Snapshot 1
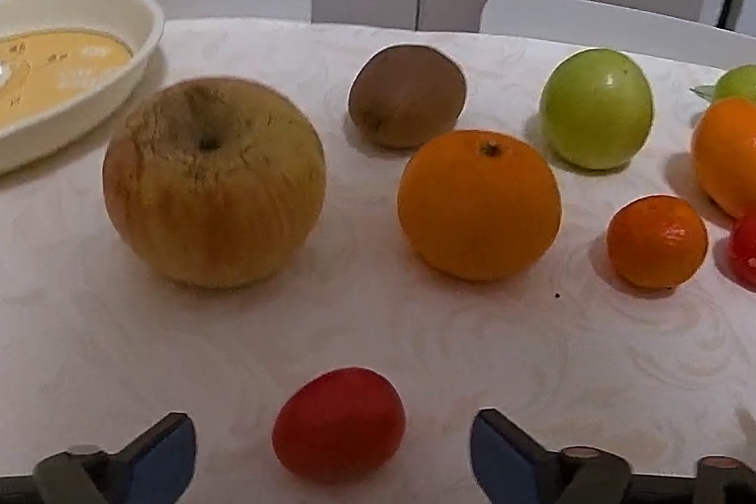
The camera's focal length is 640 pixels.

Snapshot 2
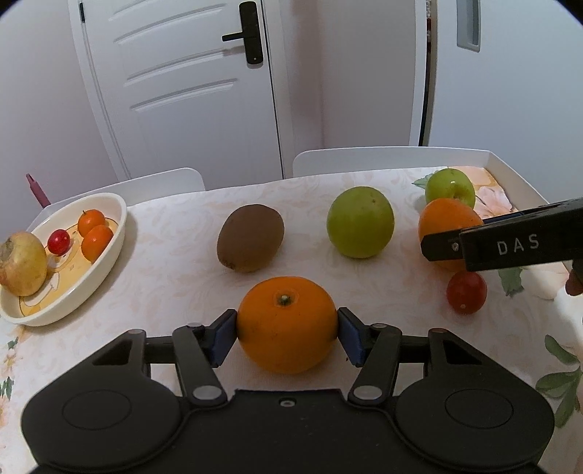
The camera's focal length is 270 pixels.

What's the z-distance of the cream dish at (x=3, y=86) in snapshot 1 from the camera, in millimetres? I'd estimate 318 mm.
